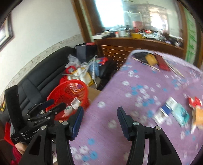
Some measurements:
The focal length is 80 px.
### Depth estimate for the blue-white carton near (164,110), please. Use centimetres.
Its depth is about 15.7 centimetres.

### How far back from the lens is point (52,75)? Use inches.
It's about 36.4 inches away.

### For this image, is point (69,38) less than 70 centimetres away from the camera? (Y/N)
N

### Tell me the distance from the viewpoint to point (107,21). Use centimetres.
Roughly 86.0 centimetres from the viewpoint.

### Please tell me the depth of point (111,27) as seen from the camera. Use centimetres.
Maybe 87.6 centimetres.

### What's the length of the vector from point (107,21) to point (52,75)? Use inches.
Close to 45.4 inches.

